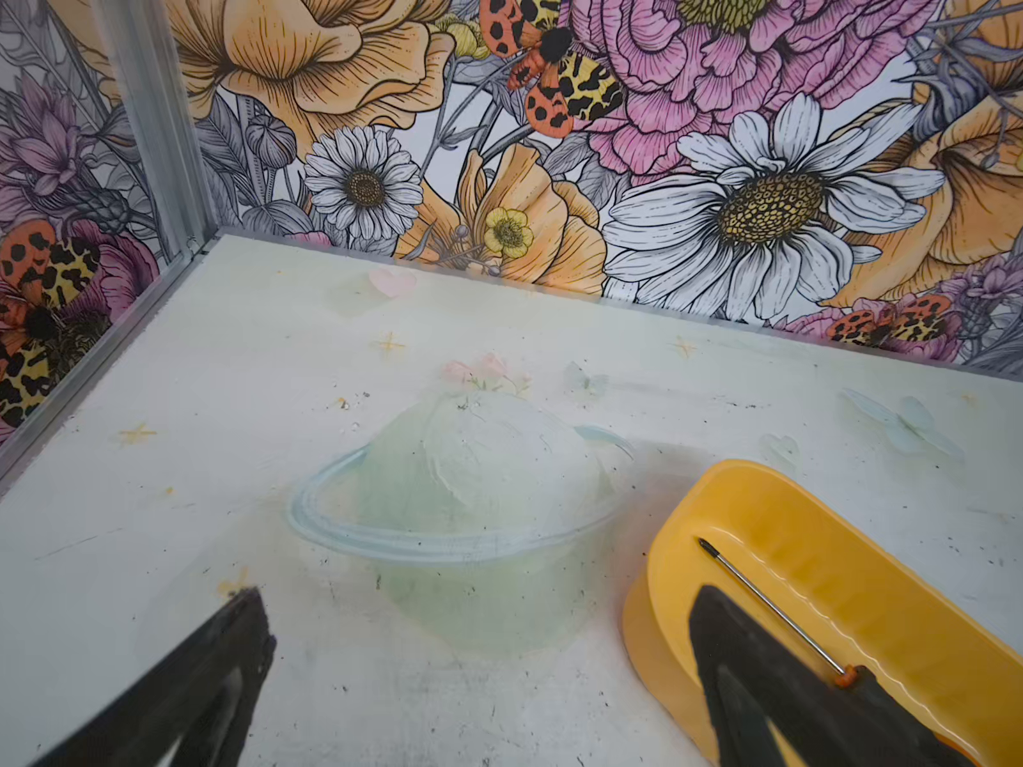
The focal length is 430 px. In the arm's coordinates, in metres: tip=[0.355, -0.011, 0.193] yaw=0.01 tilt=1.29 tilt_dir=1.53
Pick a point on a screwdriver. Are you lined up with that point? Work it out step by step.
Screwdriver: pixel (856, 680)
Going straight down, the gripper lands at: (416, 758)
Offset right in the image ≈ 0.272 m
Offset up in the image ≈ 0.037 m
Image right, in the arm's axes = (cos(yaw), sin(yaw)) = (cos(0.01), sin(0.01)) = (1.000, 0.010)
Image up, in the arm's axes = (-sin(yaw), cos(yaw)) = (-0.010, 1.000)
Move = offset right × image right + offset up × image up = 0.272 × (1.000, 0.010) + 0.037 × (-0.010, 1.000) = (0.272, 0.040) m
Goal = tip + move = (0.355, -0.011) + (0.272, 0.040) = (0.627, 0.029) m
Distance to move = √(0.272² + 0.040²) = 0.275 m
Lined up (within 0.02 m)? 0.275 ≥ 0.02, so no
